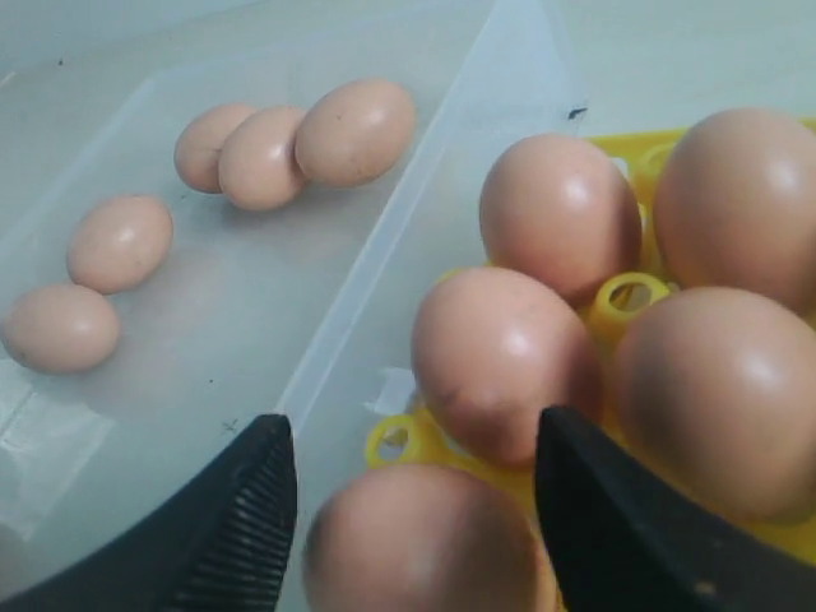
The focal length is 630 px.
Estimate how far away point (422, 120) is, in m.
0.33
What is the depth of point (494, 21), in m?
0.22
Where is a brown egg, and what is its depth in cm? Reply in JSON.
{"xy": [502, 351], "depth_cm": 12.6}
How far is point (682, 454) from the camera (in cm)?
11.4
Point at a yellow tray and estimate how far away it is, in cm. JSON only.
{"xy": [412, 434], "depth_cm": 15.3}
